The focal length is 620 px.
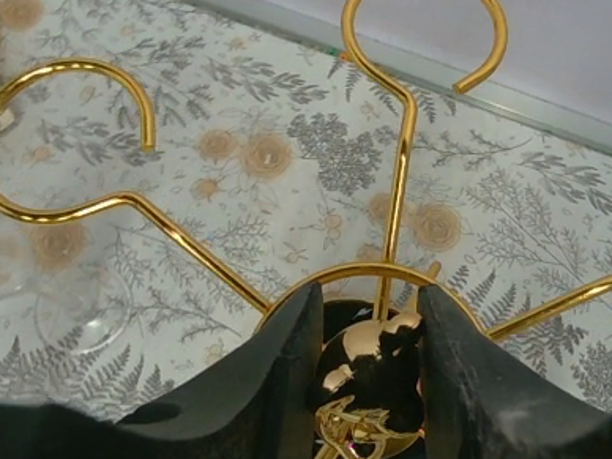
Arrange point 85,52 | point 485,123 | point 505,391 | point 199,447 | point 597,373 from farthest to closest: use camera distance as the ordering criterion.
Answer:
1. point 85,52
2. point 485,123
3. point 597,373
4. point 505,391
5. point 199,447

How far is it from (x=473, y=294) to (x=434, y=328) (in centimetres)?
36.4

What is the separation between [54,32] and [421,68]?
320 mm

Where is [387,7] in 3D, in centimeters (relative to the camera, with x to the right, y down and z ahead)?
(6.8, -18.5, 50.5)

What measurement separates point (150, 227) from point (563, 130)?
347 mm

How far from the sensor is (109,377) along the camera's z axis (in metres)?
0.455

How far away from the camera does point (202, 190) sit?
0.497 m

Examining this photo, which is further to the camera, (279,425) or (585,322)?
(585,322)

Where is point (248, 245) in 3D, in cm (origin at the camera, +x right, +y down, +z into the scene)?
(-4.3, 1.2, 48.0)

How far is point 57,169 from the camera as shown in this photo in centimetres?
51.0

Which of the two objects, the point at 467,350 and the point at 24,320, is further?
the point at 24,320

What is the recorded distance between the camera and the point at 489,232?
1.549 ft

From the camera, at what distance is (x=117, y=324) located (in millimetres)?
467

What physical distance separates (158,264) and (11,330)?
0.112 metres

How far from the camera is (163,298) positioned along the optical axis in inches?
18.53

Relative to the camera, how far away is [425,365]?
0.116 metres

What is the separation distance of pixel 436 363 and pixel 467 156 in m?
0.416

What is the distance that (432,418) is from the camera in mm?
101

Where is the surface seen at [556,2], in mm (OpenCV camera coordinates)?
(177, -161, 416)

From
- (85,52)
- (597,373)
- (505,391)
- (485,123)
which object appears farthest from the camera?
(85,52)

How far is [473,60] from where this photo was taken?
51.9cm

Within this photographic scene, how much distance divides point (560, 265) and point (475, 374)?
1.351ft

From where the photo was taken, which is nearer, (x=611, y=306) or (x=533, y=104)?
(x=611, y=306)
